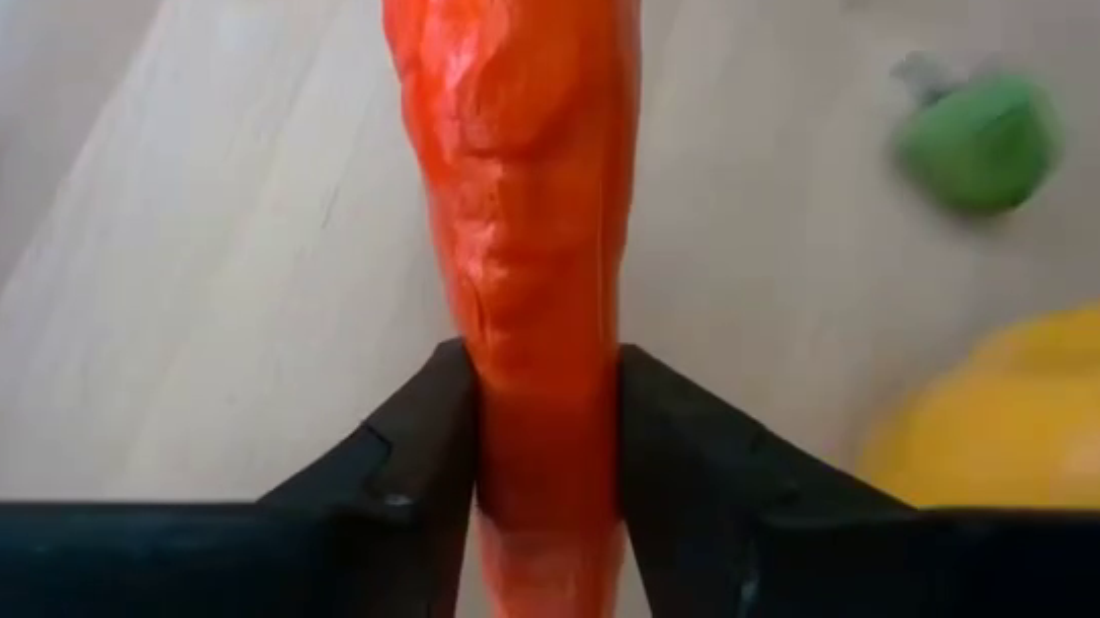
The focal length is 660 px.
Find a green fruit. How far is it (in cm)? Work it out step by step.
Location: (979, 138)
Edge pixels: (954, 91), (1012, 207)
Apparent size = sqrt((1012 - 954)^2 + (207 - 91)^2) = 130 px
True size: about 3.4 cm
Depth = focal length * true size / apparent size = 660 * 3.4 / 130 = 17.3 cm
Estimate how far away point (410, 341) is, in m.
0.17
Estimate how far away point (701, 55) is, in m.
0.19
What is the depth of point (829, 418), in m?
0.16
